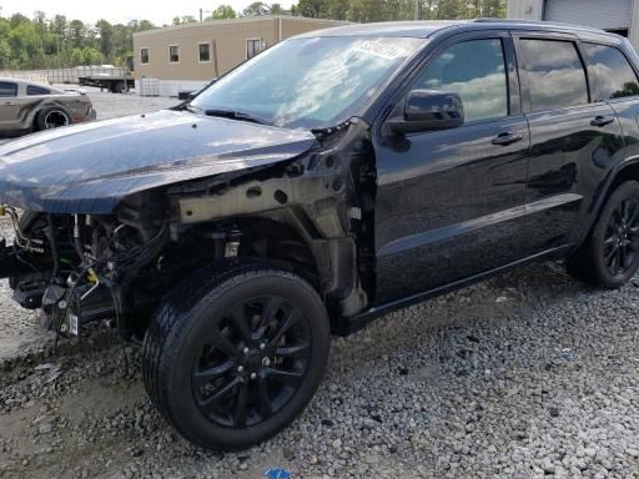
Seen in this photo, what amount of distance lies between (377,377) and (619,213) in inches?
93.9

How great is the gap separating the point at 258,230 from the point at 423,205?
86 cm

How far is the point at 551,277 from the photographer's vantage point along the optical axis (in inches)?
194

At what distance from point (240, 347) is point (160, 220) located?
0.64 m

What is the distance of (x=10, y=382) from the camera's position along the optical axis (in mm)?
3329

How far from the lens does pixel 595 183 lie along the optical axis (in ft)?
13.5

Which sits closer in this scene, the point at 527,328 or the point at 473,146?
the point at 473,146

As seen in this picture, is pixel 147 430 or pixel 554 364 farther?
pixel 554 364

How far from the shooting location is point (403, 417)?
3.04m

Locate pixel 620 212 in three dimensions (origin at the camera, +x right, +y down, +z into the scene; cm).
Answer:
(223, -20, 452)

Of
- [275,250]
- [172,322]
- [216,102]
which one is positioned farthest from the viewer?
[216,102]

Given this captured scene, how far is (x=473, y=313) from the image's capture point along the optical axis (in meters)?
4.26

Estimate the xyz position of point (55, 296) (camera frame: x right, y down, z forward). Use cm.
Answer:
(-117, 25, 276)

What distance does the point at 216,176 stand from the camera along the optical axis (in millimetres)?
2457

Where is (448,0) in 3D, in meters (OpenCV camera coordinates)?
(12.87, -23.81, 60.81)

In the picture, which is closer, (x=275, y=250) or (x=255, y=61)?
(x=275, y=250)

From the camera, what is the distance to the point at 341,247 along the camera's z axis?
2.97 m

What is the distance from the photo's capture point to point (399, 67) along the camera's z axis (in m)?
3.08

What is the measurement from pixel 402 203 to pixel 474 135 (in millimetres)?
639

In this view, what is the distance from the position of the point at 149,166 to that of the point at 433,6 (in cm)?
6573

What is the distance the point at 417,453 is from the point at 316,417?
0.53 meters

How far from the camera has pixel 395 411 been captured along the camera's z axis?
10.1 ft

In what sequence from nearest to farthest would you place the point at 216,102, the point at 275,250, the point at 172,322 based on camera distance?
the point at 172,322 → the point at 275,250 → the point at 216,102
